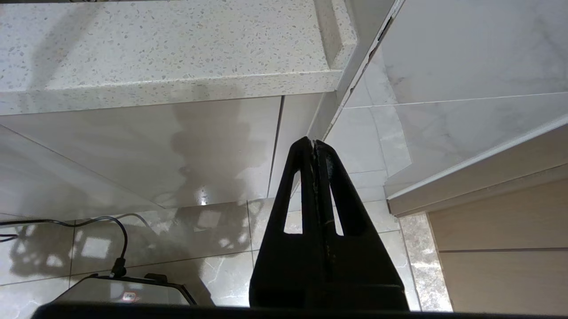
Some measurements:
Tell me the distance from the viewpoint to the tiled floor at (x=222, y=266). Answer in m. 0.967 m.
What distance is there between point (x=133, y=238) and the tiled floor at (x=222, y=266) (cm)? 31.9 cm.
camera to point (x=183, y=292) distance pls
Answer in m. 0.769 m.
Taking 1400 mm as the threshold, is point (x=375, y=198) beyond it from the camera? No.
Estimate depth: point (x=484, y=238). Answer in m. 0.784 m.
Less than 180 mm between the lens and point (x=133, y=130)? No.
